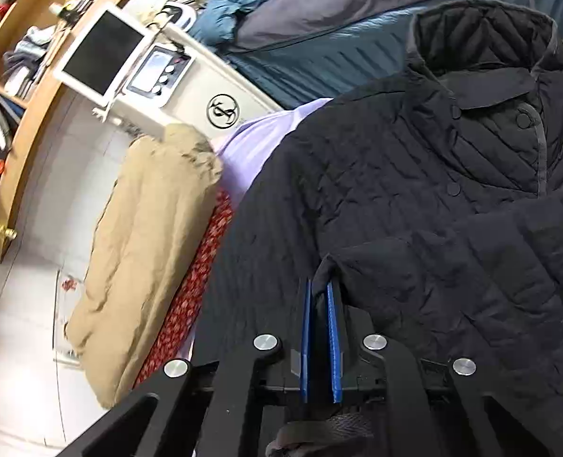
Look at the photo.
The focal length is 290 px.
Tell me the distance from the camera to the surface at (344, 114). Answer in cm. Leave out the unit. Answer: 30.6
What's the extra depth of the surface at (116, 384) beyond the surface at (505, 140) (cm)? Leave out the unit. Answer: 24.7
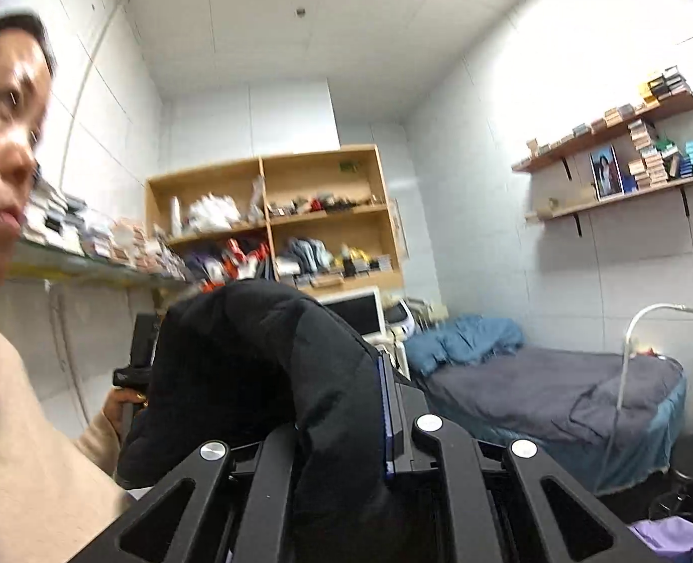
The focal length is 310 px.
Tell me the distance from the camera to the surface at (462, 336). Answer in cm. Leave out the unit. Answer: 190.3
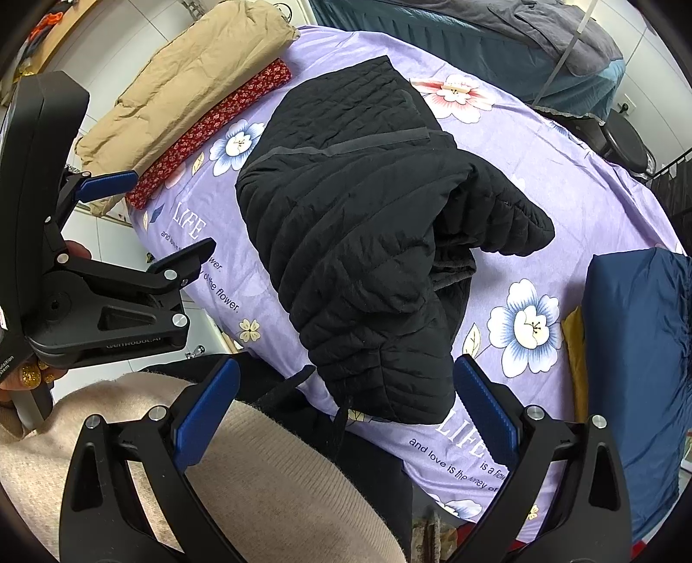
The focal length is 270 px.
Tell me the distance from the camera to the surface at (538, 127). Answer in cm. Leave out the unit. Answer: 36.7
